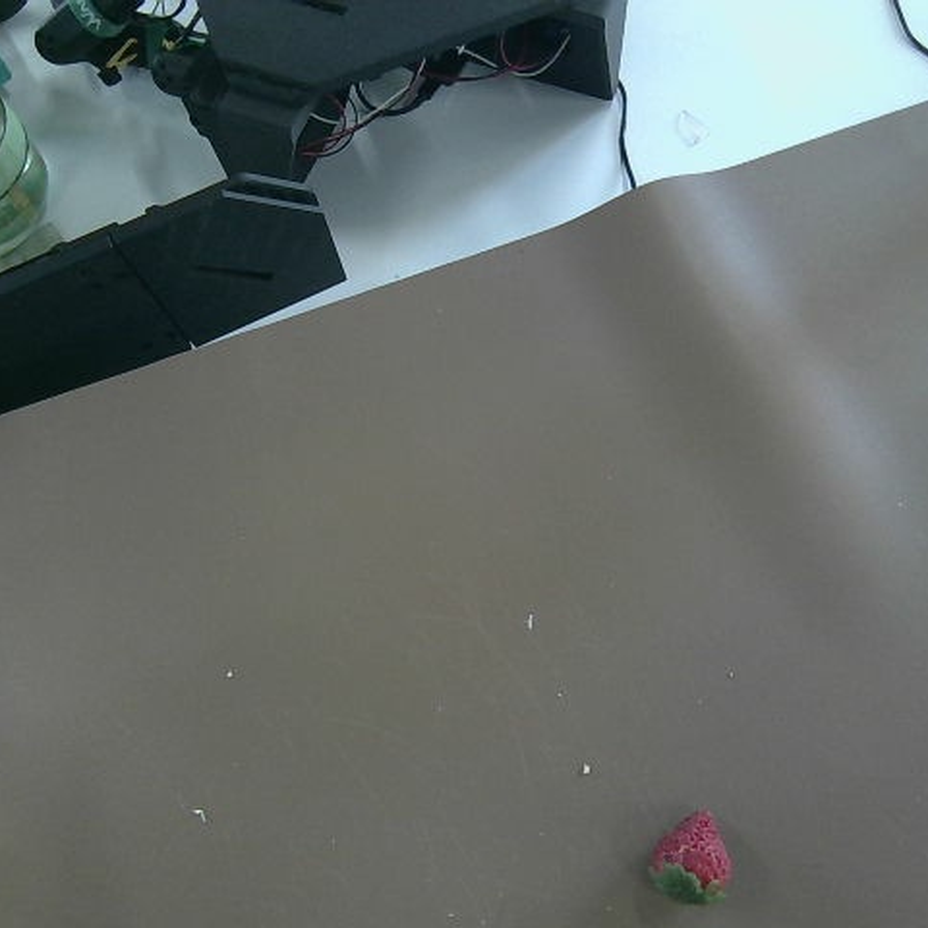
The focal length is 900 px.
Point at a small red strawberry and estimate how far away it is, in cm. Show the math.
Position in the image: (691, 865)
Endpoints: (651, 878), (723, 849)
Span in the image = √((723 − 651)² + (878 − 849)²) = 78 px
True span ≈ 3.2 cm
Depth = focal length × true span ÷ span in the image = 900 × 3.2 ÷ 78 = 36.9 cm
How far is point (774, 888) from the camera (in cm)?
38.8
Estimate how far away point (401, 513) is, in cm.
45.2
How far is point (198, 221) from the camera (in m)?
0.469
